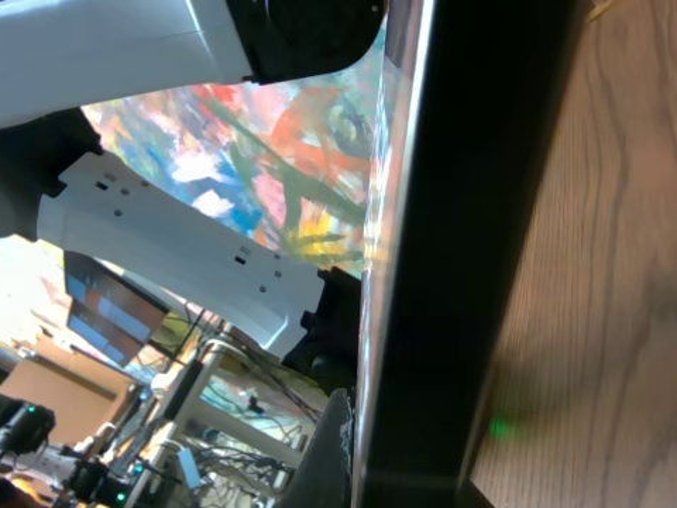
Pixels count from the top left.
Prompt: Need the camera-distance difference: the surface at x=333, y=385 minus the surface at x=184, y=41. I need it in cm.
Response: 15

Prompt: Could you check which is nearer to the camera, the surface at x=28, y=267 or the surface at x=337, y=244?
Response: surface at x=337, y=244

Prompt: Depth reading at the surface at x=236, y=352 (cm)?
Response: 151

Prompt: Which of the two, the surface at x=34, y=110 or the surface at x=143, y=477, is further from the camera?
Response: surface at x=143, y=477

Prompt: Distance, the surface at x=184, y=41 to the surface at x=236, y=352 (cm)?
Response: 140

